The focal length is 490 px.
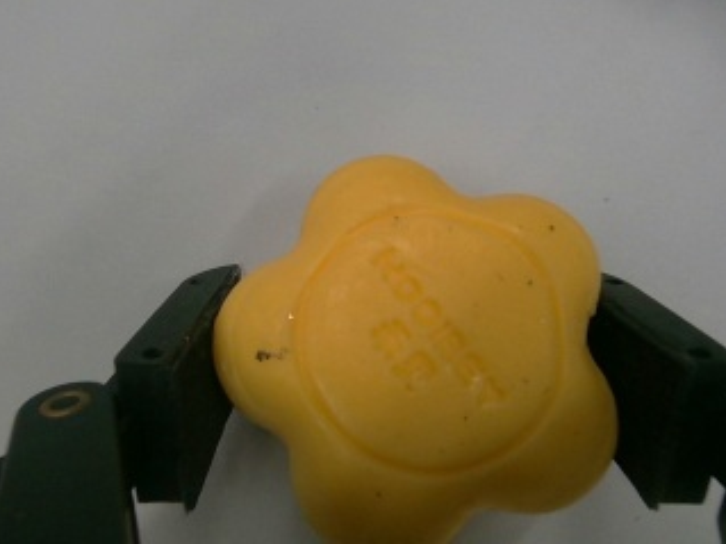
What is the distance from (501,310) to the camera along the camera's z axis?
67 millimetres

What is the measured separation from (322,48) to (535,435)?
10.5cm

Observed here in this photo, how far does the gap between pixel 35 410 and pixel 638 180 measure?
0.128 metres

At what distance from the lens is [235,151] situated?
0.118 m

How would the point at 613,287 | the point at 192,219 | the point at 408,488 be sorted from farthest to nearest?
1. the point at 192,219
2. the point at 613,287
3. the point at 408,488

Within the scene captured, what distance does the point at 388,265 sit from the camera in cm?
6.7

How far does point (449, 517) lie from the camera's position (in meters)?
0.066

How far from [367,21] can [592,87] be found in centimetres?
6.0

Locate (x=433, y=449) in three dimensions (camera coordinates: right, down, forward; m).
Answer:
(0.009, 0.023, 0.064)

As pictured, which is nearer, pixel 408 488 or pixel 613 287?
pixel 408 488

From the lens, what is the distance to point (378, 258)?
6.8cm

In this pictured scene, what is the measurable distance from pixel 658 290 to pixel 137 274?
11.7cm

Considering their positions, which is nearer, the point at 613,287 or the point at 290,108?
the point at 613,287

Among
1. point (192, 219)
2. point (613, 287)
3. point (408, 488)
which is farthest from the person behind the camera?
point (192, 219)

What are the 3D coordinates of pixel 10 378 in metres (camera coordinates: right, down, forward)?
(-0.076, 0.023, 0.102)

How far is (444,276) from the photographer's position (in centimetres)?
6.7

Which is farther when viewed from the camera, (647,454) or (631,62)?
(631,62)

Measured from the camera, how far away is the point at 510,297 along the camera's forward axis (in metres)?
0.068

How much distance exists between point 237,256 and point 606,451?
80mm

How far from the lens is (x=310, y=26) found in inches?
5.05

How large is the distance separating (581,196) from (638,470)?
64 mm

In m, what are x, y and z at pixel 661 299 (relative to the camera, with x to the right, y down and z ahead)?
(0.066, 0.006, 0.111)

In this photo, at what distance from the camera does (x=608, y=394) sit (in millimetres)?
73
